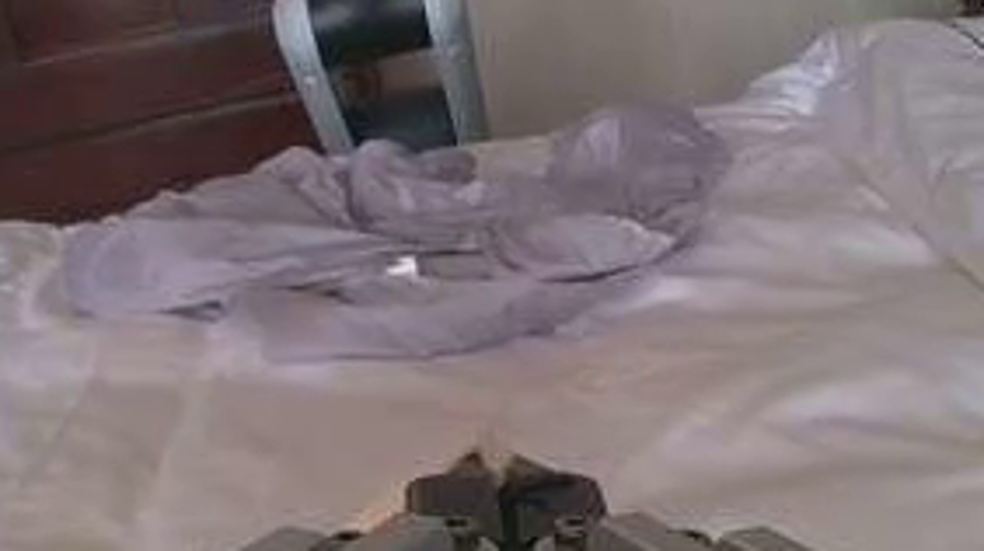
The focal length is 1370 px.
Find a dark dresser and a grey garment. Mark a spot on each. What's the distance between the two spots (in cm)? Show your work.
Dark dresser: pixel (61, 95), depth ≈ 305.8 cm
Grey garment: pixel (378, 252), depth ≈ 112.8 cm
Gap across the image ≈ 81.9 cm
Depth gap = 305.8 − 112.8 = 193.0 cm
Total distance = √(gap across the image² + depth gap²) = √(81.9² + 193.0²) = 209.7 cm
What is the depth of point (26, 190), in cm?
311.0
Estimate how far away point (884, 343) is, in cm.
80.0
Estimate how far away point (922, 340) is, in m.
0.794
